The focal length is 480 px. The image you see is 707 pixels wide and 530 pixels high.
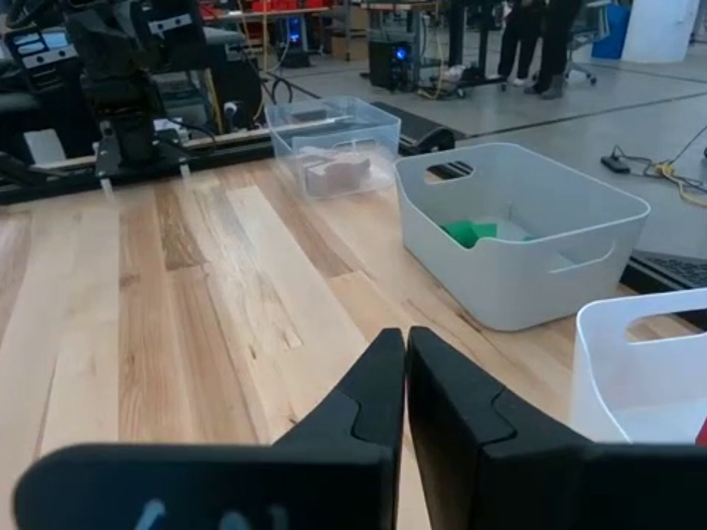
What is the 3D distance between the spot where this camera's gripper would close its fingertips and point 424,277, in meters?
0.330

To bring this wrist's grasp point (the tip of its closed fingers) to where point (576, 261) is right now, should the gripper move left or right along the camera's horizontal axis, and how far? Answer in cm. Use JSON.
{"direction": "right", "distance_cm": 15.8}

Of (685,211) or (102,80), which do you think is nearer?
(102,80)

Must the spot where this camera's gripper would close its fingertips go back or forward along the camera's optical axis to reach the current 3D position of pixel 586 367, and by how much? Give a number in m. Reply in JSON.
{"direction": "forward", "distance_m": 0.119}

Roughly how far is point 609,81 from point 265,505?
20.548 ft

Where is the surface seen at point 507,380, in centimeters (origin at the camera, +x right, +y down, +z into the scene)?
(10.4, 7.8, 31.8)

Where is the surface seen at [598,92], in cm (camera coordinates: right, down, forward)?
(263.5, -185.9, 501.7)

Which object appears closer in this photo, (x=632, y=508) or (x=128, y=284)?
(x=632, y=508)

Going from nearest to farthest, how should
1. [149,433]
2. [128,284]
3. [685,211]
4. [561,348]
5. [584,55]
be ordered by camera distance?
[149,433] < [561,348] < [128,284] < [685,211] < [584,55]

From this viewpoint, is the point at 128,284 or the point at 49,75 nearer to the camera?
the point at 128,284

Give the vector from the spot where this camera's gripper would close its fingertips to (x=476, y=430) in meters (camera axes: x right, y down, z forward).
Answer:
(0.004, 0.003, -0.049)

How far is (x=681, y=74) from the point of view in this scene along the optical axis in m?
5.011

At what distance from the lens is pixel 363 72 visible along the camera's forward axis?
5.895m

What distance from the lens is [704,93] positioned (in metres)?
4.574

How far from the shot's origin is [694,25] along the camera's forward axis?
537.7cm

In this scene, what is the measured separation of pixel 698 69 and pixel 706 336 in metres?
6.307

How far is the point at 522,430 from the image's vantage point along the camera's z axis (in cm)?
6.0

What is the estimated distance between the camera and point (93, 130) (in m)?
1.026

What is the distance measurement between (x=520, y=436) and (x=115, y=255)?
1.700 feet

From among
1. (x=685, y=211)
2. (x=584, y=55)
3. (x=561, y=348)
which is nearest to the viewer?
(x=561, y=348)

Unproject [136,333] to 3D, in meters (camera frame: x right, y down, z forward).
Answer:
(-0.176, 0.055, 0.382)

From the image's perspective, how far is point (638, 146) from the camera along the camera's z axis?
3492mm

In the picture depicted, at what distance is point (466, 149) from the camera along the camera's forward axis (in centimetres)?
48.6

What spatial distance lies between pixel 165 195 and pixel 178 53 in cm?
18.8

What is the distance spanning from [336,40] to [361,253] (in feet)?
19.771

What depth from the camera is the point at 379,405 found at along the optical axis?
0.068m

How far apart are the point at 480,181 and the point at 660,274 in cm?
19.3
